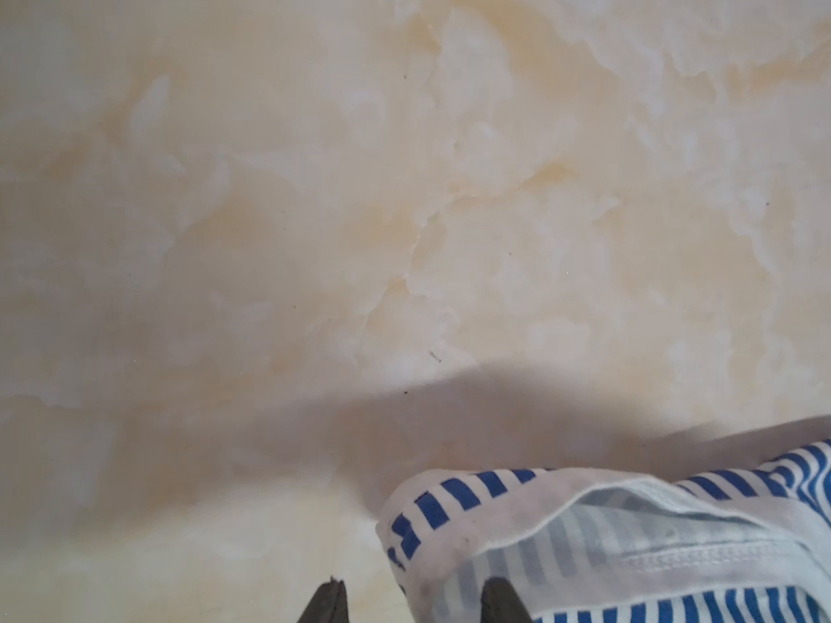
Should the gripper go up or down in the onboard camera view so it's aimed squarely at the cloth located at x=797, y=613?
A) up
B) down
B
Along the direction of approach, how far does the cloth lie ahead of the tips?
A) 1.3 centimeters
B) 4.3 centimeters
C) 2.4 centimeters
B
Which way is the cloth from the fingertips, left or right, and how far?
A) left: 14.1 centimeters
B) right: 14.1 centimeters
B
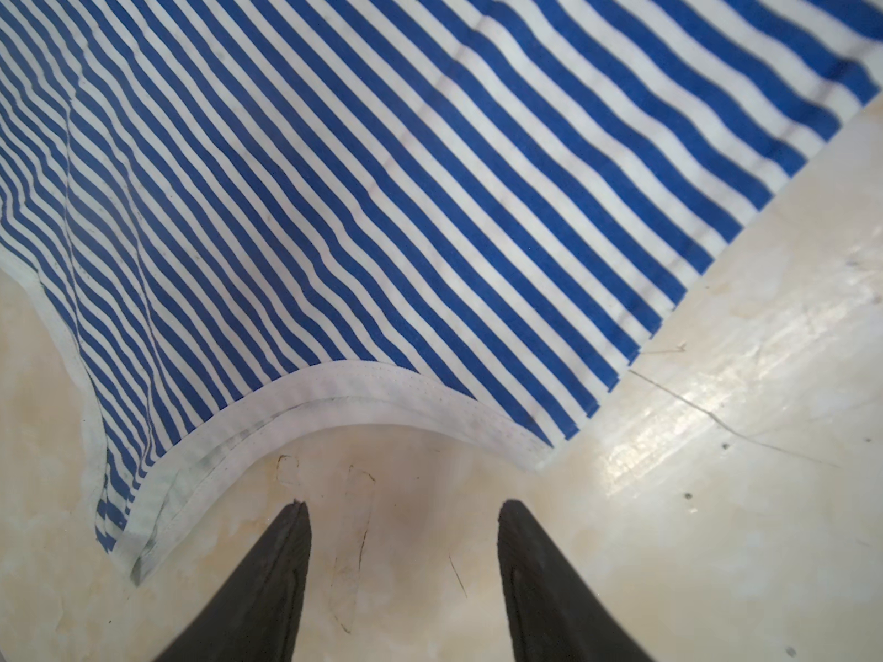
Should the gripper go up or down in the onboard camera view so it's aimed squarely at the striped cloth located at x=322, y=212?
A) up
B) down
A
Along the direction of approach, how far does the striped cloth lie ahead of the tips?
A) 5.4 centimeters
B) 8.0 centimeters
B
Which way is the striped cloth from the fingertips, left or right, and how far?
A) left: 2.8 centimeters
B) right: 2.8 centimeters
A
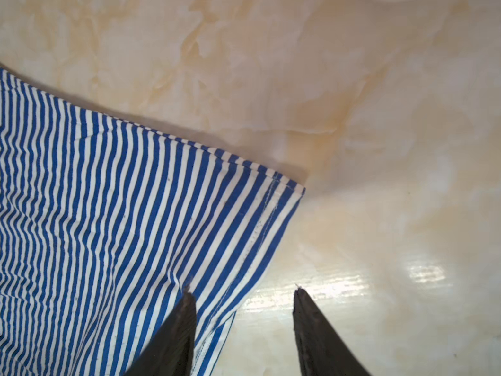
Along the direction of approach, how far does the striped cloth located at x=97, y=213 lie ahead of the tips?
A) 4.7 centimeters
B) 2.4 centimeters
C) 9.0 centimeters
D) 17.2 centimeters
C
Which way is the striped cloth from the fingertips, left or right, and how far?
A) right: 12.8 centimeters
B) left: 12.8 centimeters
B
